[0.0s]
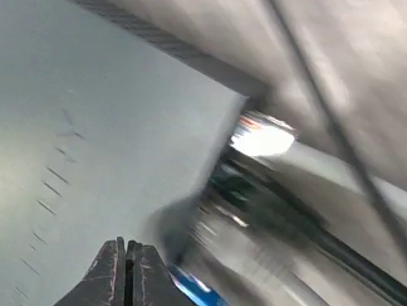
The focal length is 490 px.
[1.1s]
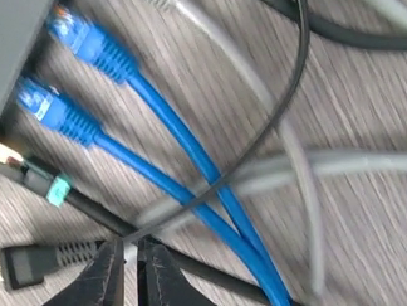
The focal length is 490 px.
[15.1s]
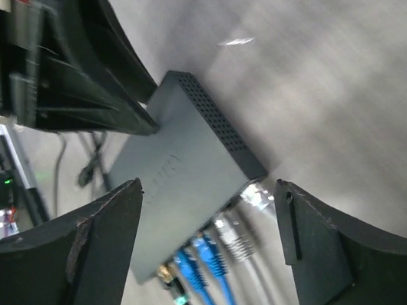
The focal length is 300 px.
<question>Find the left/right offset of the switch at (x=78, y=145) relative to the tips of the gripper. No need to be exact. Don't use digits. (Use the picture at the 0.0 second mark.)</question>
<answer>Left two centimetres.</answer>
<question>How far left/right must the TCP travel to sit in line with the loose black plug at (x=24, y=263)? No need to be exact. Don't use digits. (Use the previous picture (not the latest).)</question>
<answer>Left five centimetres.</answer>
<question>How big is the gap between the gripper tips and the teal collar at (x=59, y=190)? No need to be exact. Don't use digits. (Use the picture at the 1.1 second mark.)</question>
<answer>Five centimetres.</answer>
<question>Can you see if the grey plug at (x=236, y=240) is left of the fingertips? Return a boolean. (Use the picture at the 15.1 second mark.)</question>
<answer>False</answer>
